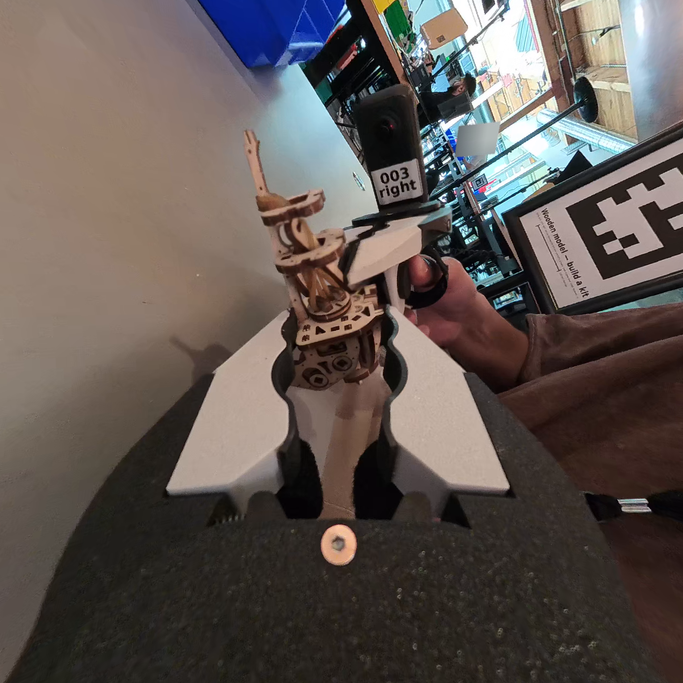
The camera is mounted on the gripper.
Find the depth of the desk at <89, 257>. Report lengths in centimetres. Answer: 13.1 centimeters
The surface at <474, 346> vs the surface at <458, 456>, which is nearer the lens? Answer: The surface at <458, 456>
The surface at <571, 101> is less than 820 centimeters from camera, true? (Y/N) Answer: Y
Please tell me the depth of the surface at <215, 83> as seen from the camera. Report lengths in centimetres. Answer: 26.2 centimeters
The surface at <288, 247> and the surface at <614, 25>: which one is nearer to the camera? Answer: The surface at <288, 247>
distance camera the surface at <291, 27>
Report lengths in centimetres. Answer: 28.6 centimeters
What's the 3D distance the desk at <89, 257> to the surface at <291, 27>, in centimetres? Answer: 31.7 centimeters
